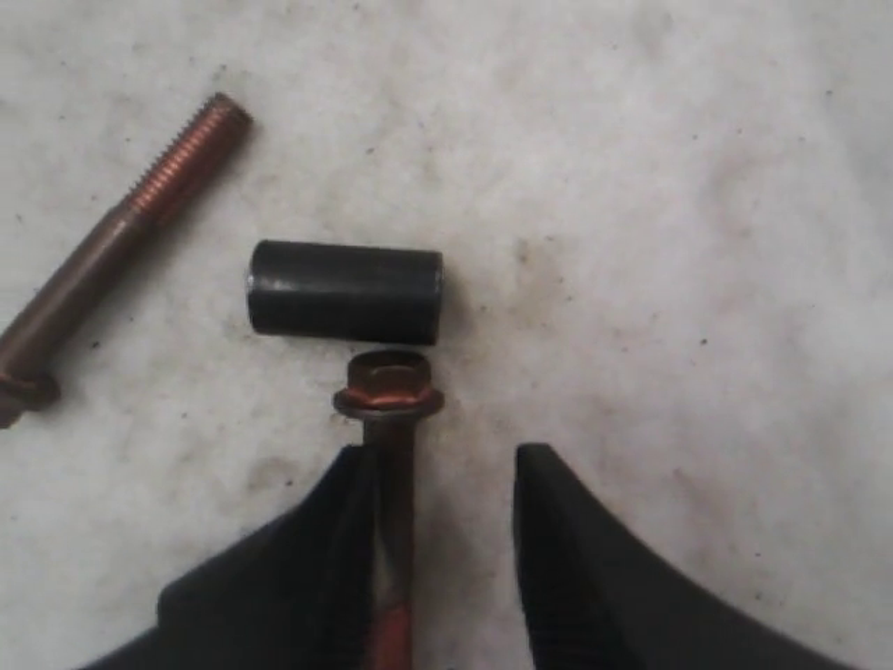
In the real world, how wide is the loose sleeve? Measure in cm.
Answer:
about 1.6 cm
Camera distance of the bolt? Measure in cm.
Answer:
about 12.4 cm
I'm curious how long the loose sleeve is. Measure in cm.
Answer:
about 3.4 cm
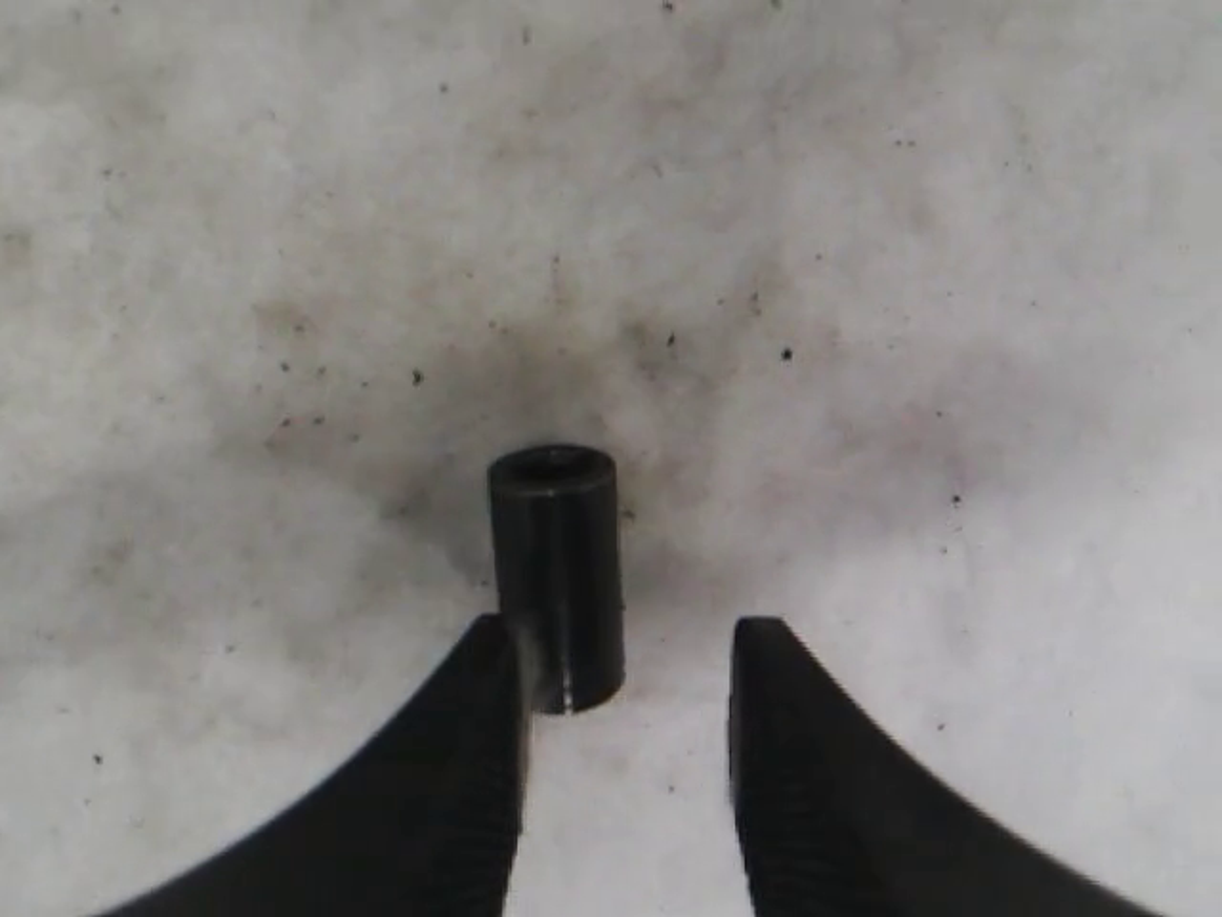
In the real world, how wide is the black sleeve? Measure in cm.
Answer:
about 1.7 cm
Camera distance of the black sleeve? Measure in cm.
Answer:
about 12.6 cm
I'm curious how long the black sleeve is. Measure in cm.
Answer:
about 3.7 cm
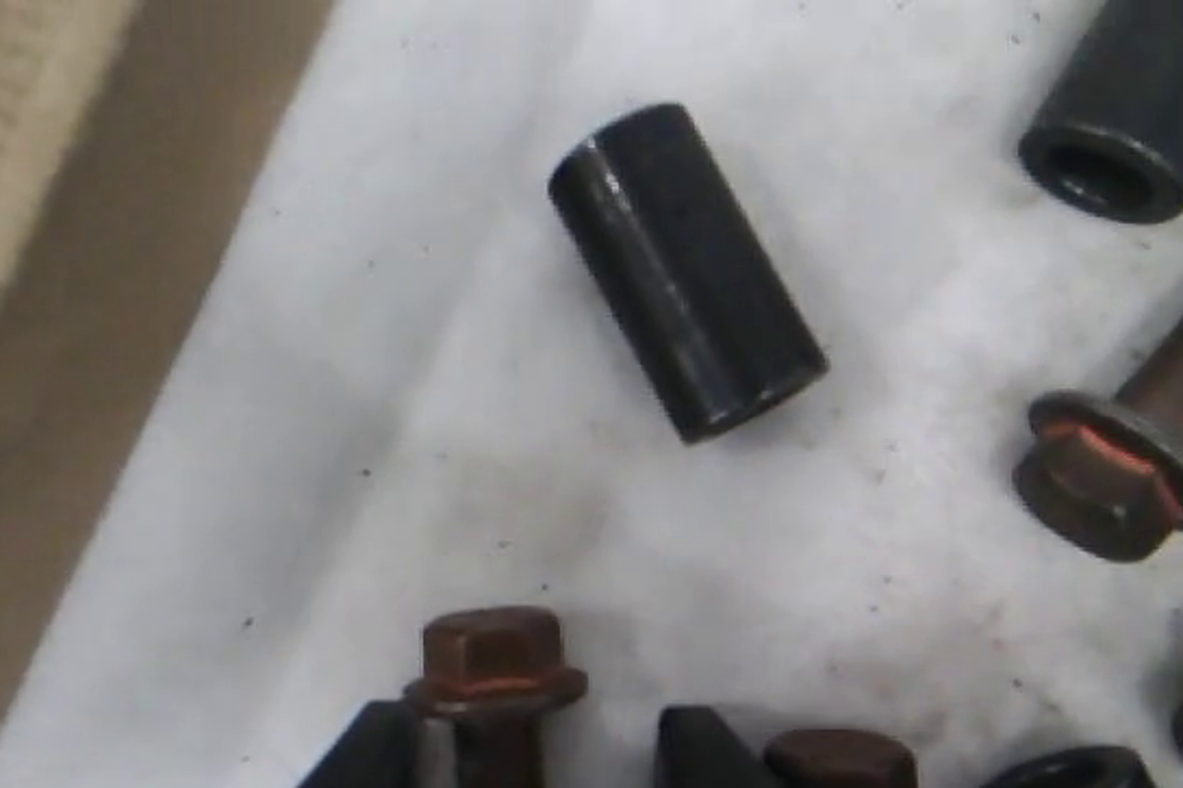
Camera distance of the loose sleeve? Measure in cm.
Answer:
about 11.3 cm
